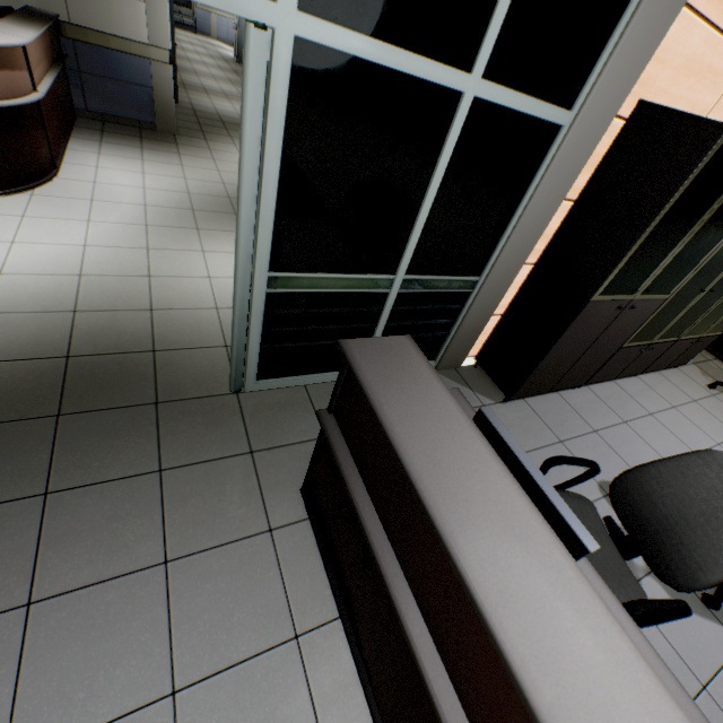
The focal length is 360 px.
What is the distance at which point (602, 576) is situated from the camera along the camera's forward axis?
1.62 m

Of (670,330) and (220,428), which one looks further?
(670,330)

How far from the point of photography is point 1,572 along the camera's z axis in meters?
1.55

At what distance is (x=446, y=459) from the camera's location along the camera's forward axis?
1.09 m

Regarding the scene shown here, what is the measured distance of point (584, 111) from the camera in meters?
2.04

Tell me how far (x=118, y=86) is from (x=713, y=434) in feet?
30.1

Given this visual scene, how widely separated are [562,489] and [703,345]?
4.04m

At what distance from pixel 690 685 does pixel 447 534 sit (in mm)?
2291

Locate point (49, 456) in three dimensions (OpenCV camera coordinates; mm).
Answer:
(-1667, 510, 1930)

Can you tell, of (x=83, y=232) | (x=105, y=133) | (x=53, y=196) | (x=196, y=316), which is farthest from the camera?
(x=105, y=133)

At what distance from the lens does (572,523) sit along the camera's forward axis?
1043mm

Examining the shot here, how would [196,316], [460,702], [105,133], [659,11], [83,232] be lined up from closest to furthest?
[460,702], [659,11], [196,316], [83,232], [105,133]

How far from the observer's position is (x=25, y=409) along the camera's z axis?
208cm

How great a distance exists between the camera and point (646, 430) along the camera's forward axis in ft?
11.7

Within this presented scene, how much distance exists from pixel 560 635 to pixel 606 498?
2.47m

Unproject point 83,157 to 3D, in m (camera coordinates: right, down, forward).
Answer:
(-3.57, -2.62, 4.64)

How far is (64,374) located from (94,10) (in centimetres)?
583

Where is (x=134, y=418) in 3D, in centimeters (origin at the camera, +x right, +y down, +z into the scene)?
(-139, 35, 222)

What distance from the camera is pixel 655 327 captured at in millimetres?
3371

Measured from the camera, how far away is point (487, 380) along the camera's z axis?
3475 mm

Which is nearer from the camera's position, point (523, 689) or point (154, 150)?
point (523, 689)

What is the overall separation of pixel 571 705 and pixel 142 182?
19.1 feet
